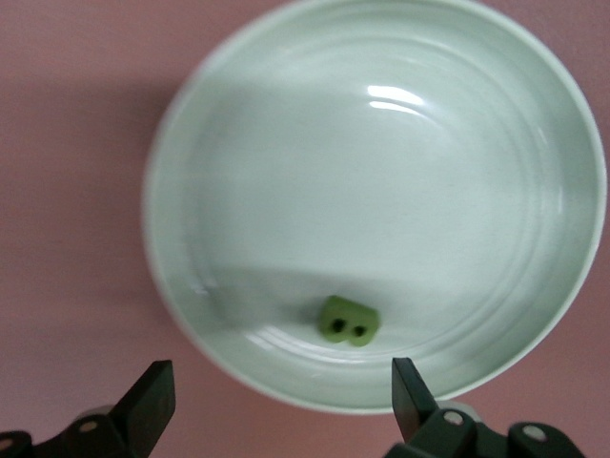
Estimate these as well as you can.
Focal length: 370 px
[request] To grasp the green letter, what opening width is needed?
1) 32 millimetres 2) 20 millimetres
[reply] 1
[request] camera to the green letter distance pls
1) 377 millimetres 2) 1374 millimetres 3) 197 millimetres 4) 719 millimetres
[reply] 3
